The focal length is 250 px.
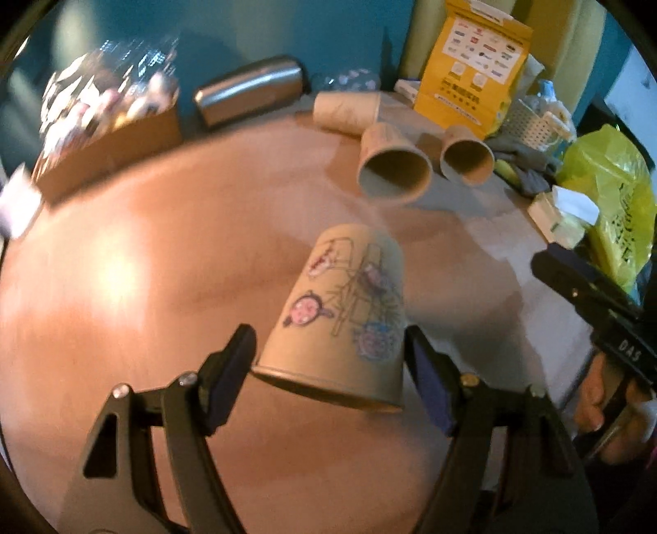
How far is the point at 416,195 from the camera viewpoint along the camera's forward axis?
0.810ft

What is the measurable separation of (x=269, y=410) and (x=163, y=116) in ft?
1.105

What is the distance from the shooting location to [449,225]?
25.5 centimetres

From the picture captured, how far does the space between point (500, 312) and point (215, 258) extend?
0.906 feet

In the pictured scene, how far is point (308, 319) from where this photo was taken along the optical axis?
9.6 cm

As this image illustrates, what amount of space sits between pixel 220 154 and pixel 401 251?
253 mm

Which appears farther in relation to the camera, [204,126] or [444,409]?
[204,126]

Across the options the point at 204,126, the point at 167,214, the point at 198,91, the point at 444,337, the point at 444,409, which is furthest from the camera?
the point at 204,126

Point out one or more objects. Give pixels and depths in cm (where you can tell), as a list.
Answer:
- steel flask (250, 92): 27.3 cm
- yellow plastic bag (607, 197)
- yellow paper bag (472, 70)
- tan paper cup (345, 312): 9.7 cm
- white basket (534, 121)
- round wooden table (143, 267): 18.6 cm

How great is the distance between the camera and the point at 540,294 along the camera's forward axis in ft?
0.737

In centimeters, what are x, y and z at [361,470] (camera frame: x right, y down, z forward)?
(2.5, 14.5, 13.4)

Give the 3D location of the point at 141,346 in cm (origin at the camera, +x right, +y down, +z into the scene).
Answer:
(-14.7, 6.4, 15.4)

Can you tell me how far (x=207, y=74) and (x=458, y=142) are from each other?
0.398 m

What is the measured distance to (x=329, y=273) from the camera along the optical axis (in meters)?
0.114

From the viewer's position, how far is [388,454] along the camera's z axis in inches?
5.57

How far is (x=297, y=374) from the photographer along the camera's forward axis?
79 millimetres

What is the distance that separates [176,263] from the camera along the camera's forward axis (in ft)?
0.634

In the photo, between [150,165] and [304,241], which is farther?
[150,165]
